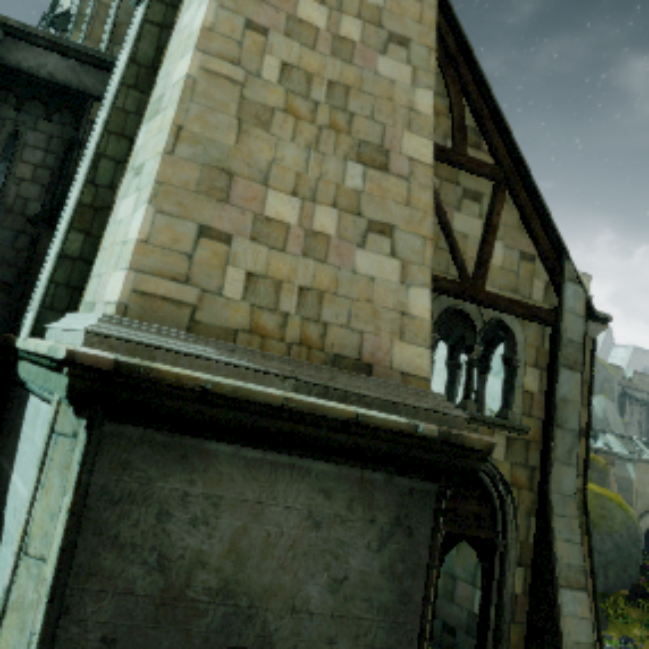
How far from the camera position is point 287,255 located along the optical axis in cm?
904

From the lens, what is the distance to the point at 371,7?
10077 millimetres

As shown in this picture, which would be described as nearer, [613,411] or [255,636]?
[255,636]

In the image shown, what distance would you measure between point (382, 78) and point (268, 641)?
23.1 feet

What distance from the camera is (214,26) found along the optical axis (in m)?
8.70

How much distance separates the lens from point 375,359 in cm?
963

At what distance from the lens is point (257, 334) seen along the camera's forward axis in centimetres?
876

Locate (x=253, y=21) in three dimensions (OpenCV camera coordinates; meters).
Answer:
(-0.91, -3.99, 9.00)

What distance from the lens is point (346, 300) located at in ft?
31.0

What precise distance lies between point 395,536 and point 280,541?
4.92ft

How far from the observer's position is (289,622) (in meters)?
8.52

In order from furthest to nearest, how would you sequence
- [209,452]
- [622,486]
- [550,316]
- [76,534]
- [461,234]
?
[622,486], [550,316], [461,234], [209,452], [76,534]

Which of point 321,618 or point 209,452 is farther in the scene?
point 321,618

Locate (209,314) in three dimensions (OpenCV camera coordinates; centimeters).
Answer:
(-133, -15, 845)

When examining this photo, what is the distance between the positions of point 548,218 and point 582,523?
550 centimetres

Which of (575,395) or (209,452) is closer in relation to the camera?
(209,452)

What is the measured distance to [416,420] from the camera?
9.12 metres

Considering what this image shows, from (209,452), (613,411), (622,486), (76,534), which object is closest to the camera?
(76,534)

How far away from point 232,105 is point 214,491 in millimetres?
4493

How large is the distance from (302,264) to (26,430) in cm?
415

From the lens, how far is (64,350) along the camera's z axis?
22.9ft

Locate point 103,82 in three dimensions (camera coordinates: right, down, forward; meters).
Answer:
(-3.93, -4.29, 12.07)

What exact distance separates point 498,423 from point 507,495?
128 cm
